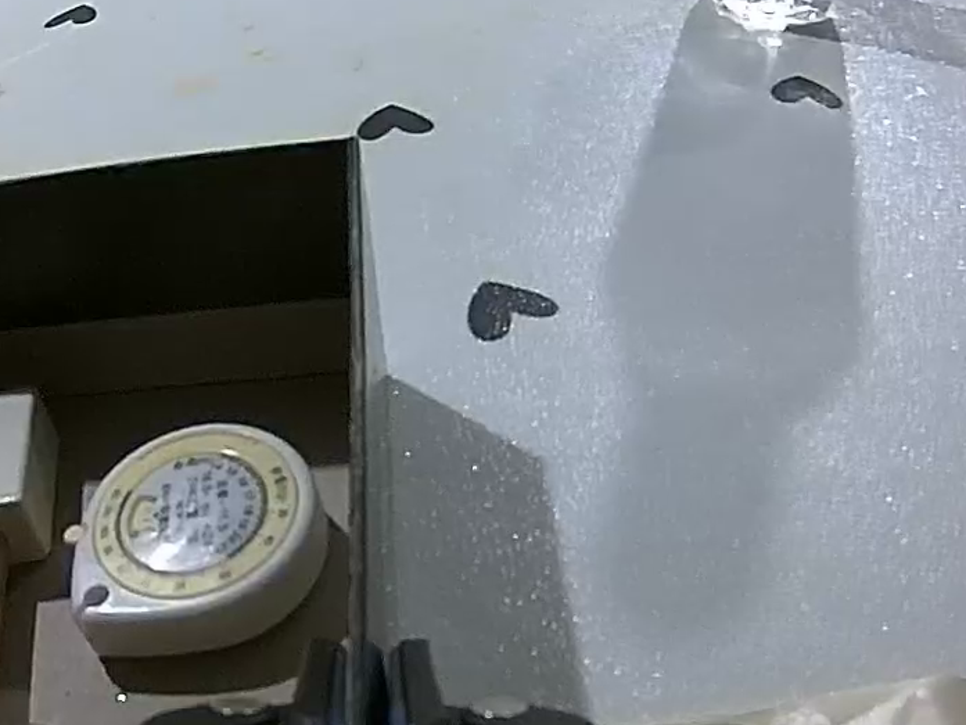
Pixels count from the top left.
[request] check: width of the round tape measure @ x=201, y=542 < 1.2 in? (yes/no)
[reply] no
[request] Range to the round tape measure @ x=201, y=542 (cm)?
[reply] 20.8 cm
